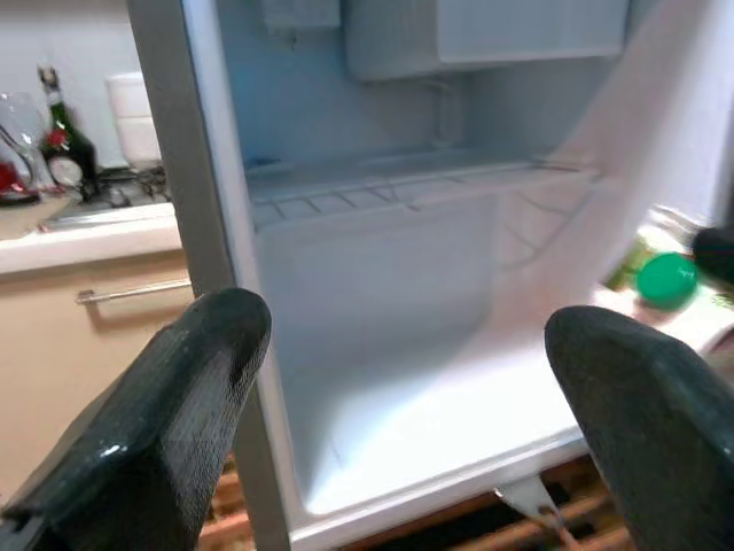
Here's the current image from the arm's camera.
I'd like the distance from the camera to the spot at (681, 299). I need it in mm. about 256 mm
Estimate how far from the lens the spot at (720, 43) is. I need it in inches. about 13.1 in
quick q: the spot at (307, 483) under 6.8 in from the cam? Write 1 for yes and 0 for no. 0
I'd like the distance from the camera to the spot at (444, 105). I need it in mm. about 614 mm
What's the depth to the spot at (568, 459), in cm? about 39.7 cm
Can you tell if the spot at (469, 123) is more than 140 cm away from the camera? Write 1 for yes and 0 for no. 0
